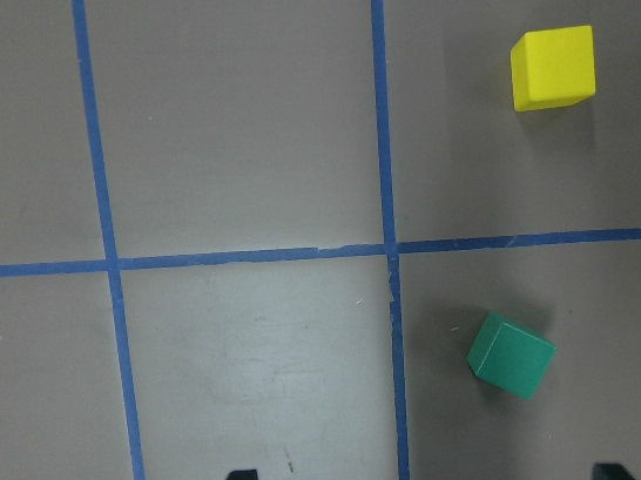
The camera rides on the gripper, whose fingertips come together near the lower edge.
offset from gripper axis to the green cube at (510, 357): 9.2cm right, 3.0cm down
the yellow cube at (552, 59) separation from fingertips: 34.9cm
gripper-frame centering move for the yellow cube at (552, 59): 11.6cm right, 19.7cm up
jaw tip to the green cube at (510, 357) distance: 28.7cm
